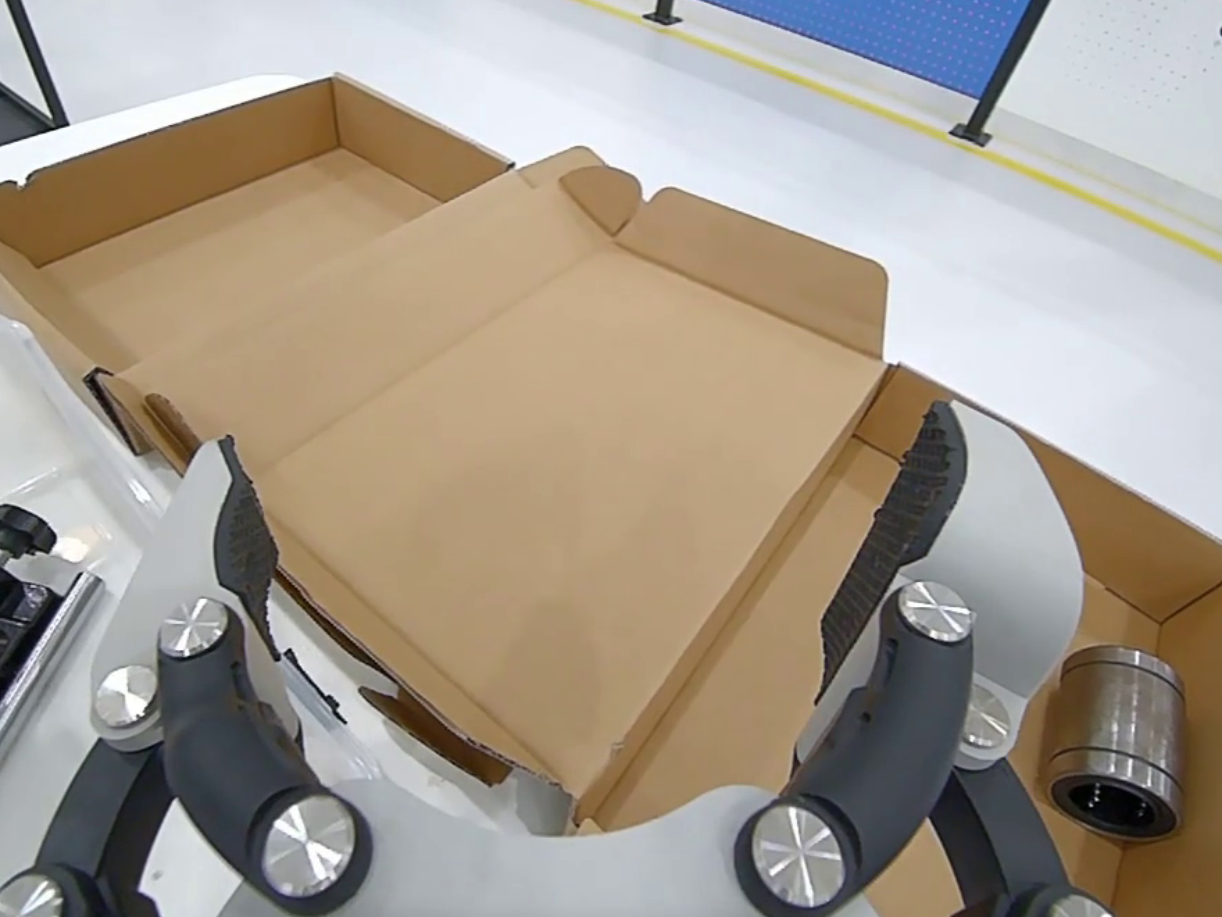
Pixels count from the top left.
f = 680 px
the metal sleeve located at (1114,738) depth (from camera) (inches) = 10.8
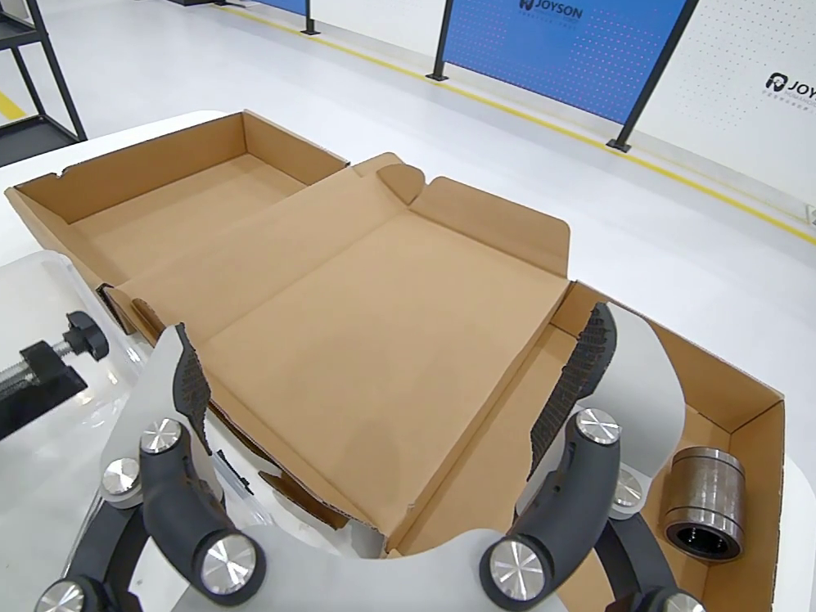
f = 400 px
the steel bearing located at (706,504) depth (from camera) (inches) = 10.7
